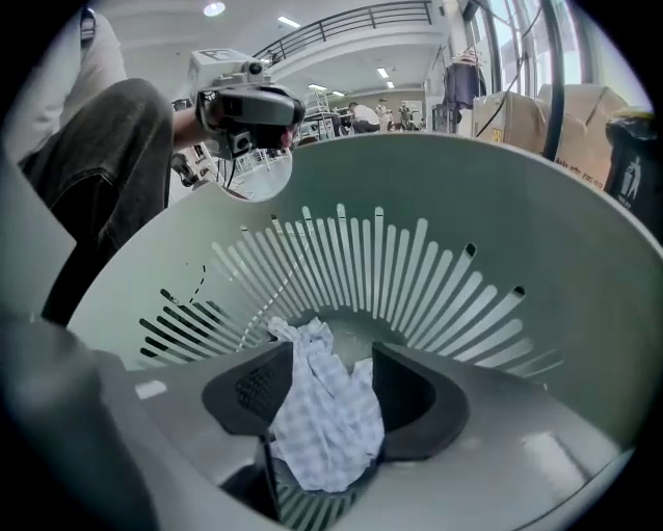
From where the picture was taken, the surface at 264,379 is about 2.8 inches away.
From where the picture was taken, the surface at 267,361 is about 3.0 inches away.
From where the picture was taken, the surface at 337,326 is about 12.5 inches away.
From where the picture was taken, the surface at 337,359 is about 11.0 inches away.
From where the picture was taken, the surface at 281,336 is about 11.3 inches away.
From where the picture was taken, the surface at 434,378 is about 2.1 inches away.
